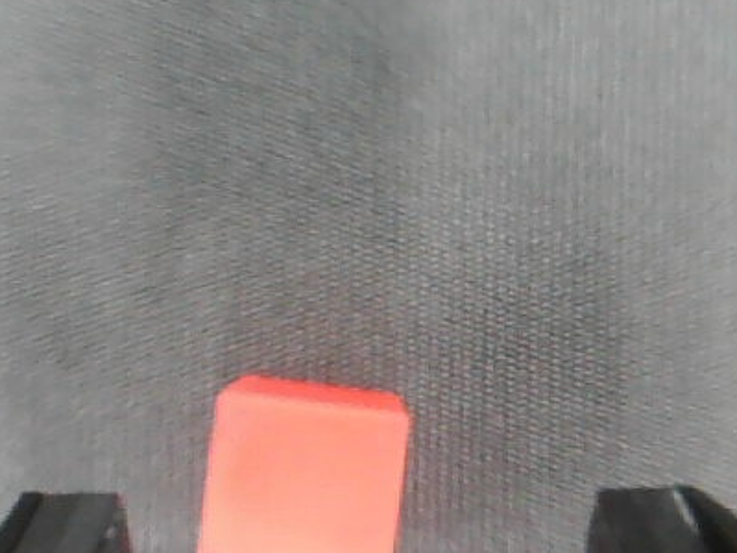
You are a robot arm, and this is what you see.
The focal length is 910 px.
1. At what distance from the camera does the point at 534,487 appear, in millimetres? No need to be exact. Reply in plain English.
The point at 534,487 is at a depth of 191mm.
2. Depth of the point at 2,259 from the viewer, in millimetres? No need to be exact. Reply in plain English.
From the viewpoint of this photo, the point at 2,259 is 189mm away.
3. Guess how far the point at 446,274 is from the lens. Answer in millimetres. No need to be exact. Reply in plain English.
The camera sees the point at 446,274 at a depth of 192mm.
